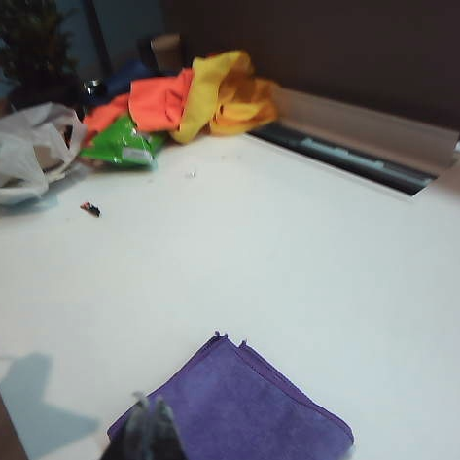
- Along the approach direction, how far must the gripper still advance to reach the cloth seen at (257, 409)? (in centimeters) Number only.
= 19.0
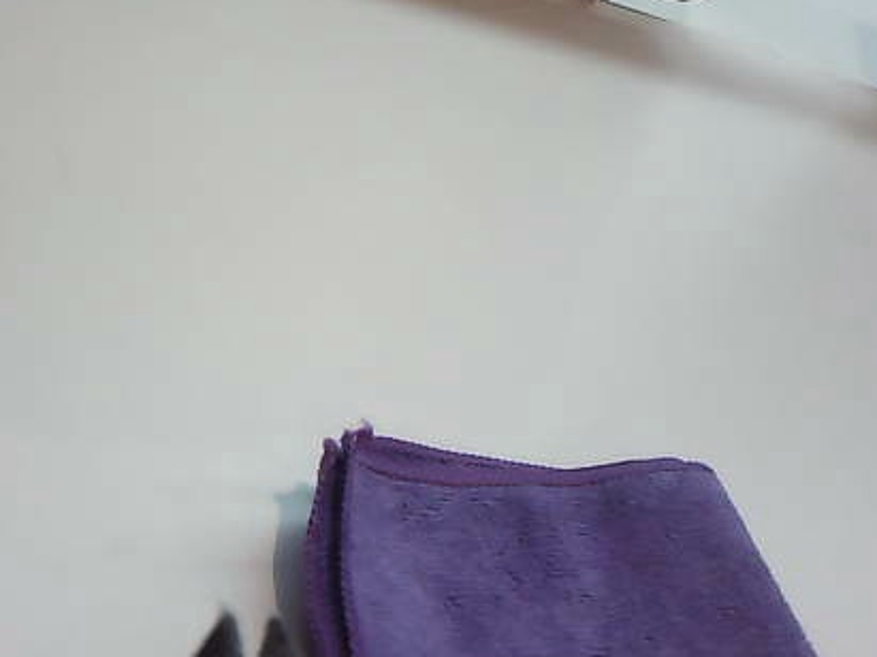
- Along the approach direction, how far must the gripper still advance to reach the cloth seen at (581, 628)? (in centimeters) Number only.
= 12.7
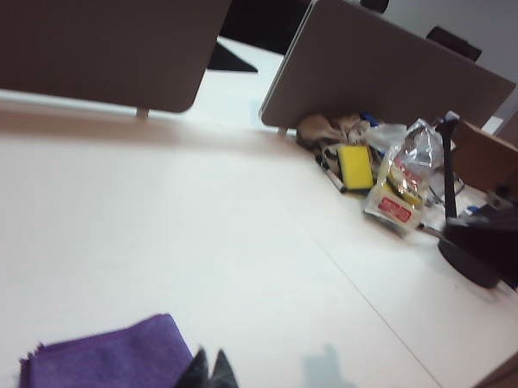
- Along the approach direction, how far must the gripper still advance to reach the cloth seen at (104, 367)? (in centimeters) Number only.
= 18.7
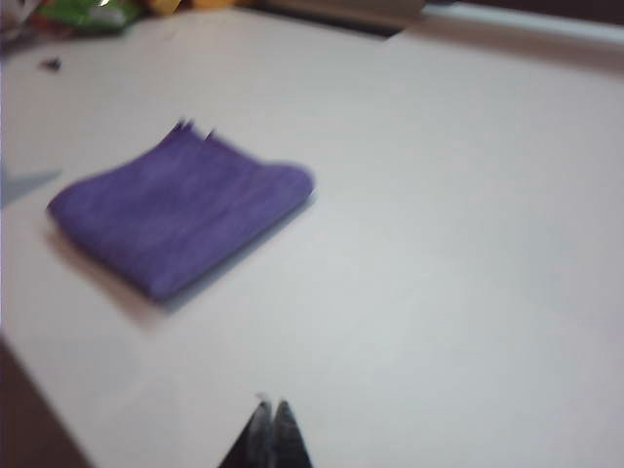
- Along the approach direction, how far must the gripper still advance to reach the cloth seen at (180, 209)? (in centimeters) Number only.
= 23.6
